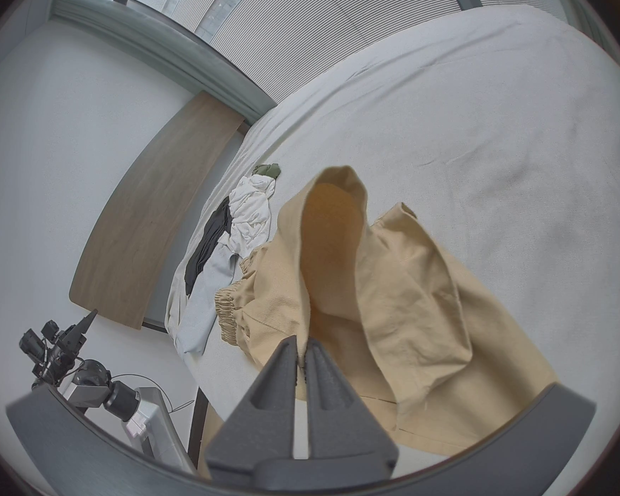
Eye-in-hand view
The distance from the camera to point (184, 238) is 0.88 m.
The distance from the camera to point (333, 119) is 0.41 m.
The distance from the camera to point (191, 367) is 0.39 m.
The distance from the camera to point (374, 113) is 0.31 m.
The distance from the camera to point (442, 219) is 0.17 m.
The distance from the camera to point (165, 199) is 0.77 m.
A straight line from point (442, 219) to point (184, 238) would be 1.09 m long.
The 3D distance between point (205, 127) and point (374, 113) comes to 1.14 m.
